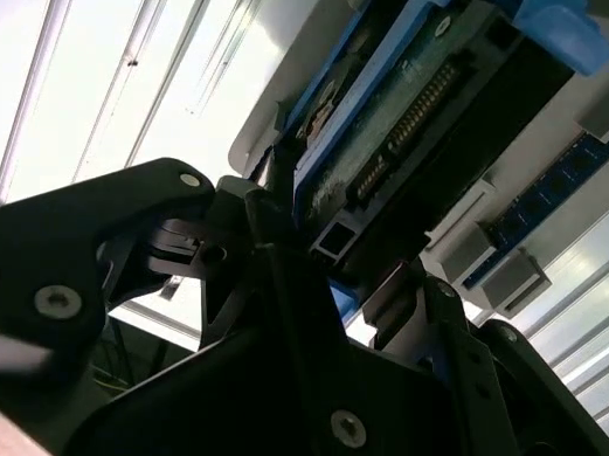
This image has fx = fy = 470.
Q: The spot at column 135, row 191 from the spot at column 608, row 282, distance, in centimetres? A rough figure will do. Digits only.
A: 33
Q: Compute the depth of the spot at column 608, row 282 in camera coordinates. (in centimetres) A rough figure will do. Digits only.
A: 31
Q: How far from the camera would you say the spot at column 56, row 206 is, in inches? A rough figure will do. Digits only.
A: 3
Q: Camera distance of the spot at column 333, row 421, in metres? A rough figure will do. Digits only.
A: 0.07
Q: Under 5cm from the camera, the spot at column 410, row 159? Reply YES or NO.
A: NO
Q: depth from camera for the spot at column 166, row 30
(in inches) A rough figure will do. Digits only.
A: 9
